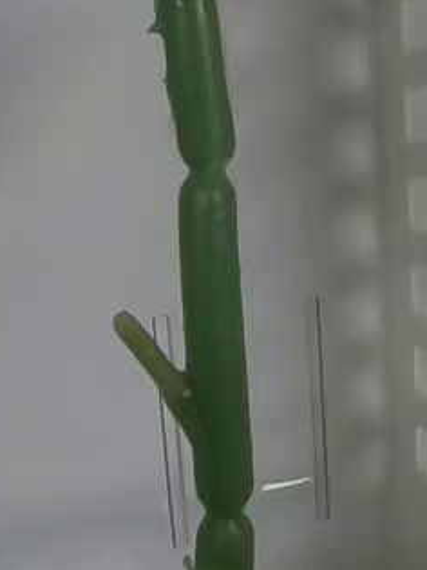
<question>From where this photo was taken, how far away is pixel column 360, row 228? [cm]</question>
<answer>21.8</answer>
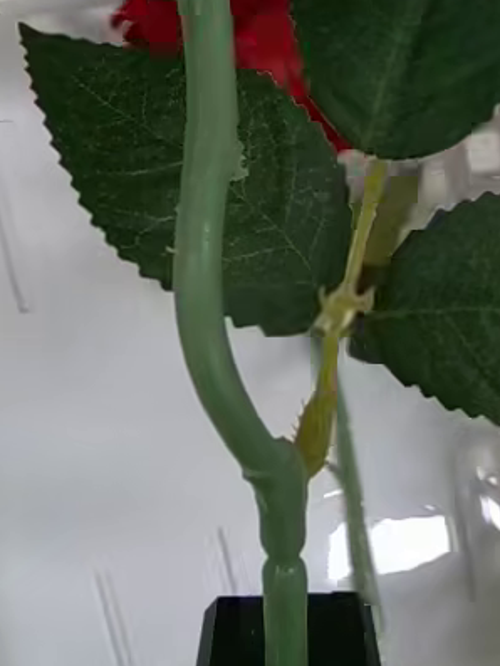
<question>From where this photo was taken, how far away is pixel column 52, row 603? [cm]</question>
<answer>26.9</answer>
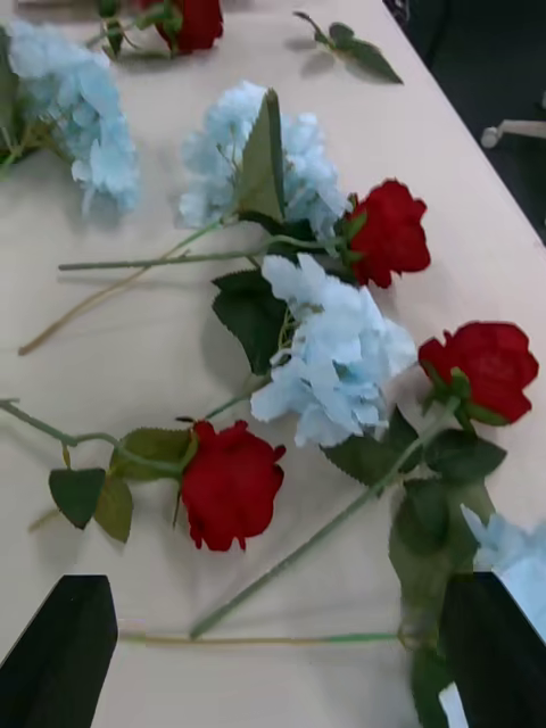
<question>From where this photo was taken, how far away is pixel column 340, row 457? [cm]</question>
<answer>34.3</answer>
